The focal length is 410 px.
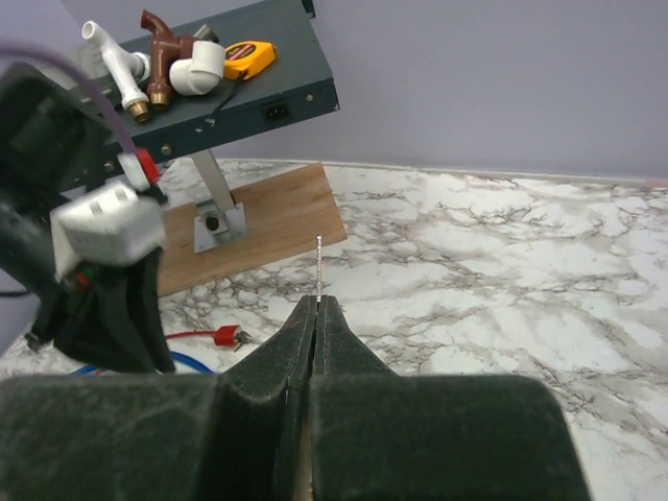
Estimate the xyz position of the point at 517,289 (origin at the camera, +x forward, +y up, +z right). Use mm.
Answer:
(578, -52, 256)

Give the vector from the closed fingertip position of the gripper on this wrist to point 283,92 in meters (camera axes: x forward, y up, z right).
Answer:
(0.291, 0.192, -0.051)

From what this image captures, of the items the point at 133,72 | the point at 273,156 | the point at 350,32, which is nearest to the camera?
the point at 133,72

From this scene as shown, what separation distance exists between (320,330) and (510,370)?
47.3 centimetres

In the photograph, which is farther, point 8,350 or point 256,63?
point 8,350

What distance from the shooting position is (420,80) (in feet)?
2.217

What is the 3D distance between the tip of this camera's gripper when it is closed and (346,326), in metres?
0.038

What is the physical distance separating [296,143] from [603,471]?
73.2cm

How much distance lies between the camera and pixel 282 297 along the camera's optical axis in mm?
651

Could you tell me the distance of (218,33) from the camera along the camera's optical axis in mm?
574

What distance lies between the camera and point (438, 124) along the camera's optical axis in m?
0.724

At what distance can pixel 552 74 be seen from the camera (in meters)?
0.600

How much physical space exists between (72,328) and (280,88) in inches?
12.12

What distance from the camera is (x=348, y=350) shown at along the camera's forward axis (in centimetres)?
9.4

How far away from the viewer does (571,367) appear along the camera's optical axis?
1.621 feet

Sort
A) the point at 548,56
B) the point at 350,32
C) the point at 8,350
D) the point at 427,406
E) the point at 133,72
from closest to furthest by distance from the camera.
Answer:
the point at 427,406
the point at 133,72
the point at 548,56
the point at 350,32
the point at 8,350

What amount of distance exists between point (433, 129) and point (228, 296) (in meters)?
0.463

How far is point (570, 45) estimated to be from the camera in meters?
0.564

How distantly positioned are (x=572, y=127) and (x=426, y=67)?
0.254 meters

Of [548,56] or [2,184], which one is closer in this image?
[2,184]

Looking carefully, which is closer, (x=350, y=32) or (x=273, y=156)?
(x=350, y=32)

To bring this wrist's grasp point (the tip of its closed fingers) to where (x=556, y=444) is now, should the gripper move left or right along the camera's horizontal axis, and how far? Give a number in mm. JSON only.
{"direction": "right", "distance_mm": 23}

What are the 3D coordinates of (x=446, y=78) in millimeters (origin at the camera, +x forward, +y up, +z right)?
(658, 281, 177)

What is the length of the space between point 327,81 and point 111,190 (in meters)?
0.280

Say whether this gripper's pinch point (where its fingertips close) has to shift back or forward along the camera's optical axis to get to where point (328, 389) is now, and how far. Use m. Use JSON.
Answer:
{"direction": "back", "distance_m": 0.115}

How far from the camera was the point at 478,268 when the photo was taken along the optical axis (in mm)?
614

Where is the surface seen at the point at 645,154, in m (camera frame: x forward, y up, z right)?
(0.645, 0.156, 0.492)
